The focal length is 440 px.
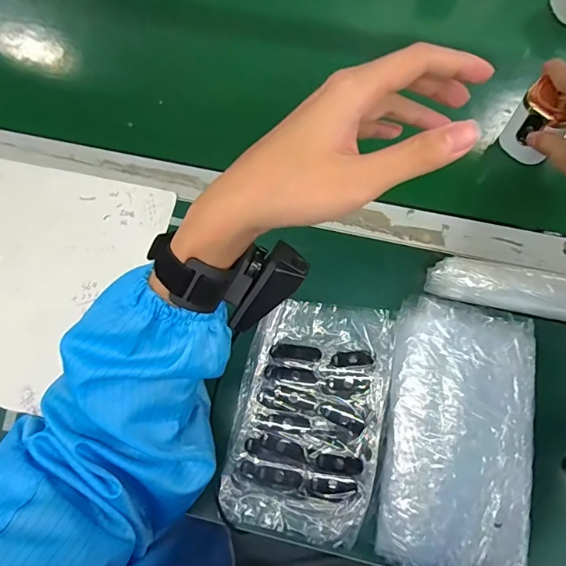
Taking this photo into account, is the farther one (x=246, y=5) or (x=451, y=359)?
(x=246, y=5)

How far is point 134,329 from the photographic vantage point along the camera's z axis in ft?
0.896

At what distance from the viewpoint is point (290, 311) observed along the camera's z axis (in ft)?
1.409

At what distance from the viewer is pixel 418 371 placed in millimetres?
386

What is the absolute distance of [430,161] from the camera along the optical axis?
23.0cm

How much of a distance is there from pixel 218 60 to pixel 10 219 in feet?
1.641

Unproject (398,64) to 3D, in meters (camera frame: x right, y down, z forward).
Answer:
(0.062, -0.116, 0.234)

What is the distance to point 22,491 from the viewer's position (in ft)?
0.923

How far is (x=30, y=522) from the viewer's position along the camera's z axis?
260 millimetres

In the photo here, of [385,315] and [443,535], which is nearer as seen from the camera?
[443,535]

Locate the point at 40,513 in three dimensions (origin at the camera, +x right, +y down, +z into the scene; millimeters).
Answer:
(-148, 141, 268)

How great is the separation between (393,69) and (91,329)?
23.9 cm

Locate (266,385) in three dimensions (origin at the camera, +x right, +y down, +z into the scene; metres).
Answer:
(-0.015, 0.097, 0.412)

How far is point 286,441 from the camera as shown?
394 mm

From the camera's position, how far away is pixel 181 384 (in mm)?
307

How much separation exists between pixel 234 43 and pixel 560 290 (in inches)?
27.14

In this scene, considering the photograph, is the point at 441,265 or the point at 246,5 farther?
the point at 246,5

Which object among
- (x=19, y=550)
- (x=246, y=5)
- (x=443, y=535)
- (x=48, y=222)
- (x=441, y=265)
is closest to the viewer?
(x=19, y=550)

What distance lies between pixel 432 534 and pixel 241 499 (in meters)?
0.164

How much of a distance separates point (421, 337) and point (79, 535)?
0.980ft

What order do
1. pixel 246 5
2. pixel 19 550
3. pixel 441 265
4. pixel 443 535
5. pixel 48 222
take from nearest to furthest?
pixel 19 550 → pixel 443 535 → pixel 441 265 → pixel 48 222 → pixel 246 5

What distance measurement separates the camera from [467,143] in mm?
226

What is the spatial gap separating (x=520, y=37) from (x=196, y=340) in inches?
23.25
